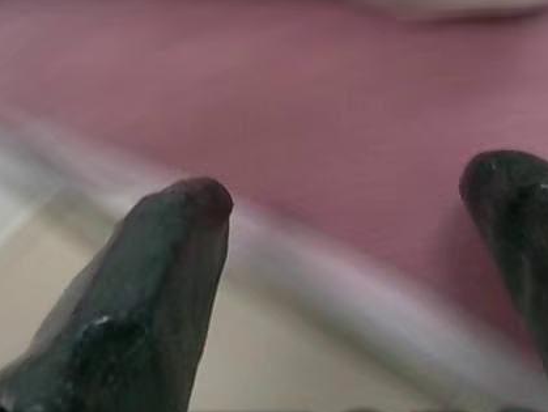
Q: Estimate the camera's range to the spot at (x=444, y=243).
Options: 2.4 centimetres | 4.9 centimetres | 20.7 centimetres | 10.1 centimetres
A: 10.1 centimetres
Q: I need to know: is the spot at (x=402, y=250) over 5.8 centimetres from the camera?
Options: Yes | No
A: Yes
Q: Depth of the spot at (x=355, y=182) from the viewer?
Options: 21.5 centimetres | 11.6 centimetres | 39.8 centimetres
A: 11.6 centimetres
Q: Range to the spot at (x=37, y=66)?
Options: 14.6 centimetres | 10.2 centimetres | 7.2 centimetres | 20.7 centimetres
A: 20.7 centimetres
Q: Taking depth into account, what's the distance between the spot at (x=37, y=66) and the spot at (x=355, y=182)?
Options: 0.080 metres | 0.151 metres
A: 0.151 metres
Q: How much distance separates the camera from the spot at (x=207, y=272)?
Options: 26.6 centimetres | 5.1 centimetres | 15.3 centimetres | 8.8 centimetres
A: 8.8 centimetres
